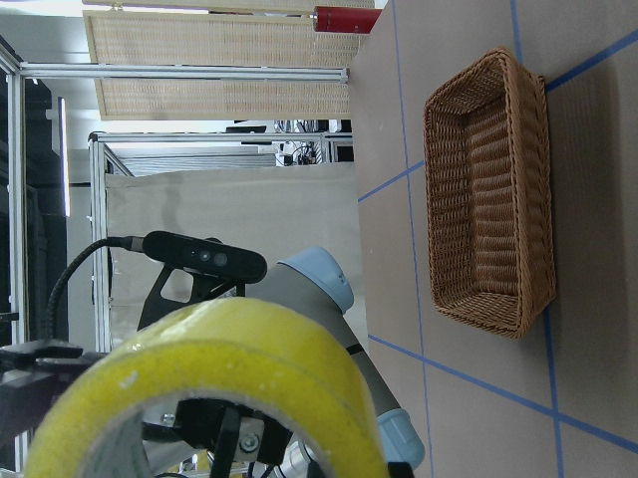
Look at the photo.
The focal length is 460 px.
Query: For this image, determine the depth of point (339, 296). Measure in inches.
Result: 17.8
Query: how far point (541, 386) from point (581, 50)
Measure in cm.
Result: 40.9
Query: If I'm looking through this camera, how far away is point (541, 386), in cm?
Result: 59.4
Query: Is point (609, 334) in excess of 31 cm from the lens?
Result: Yes.
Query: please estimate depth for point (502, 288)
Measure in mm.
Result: 649
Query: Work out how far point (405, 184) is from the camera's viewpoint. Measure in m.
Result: 1.010
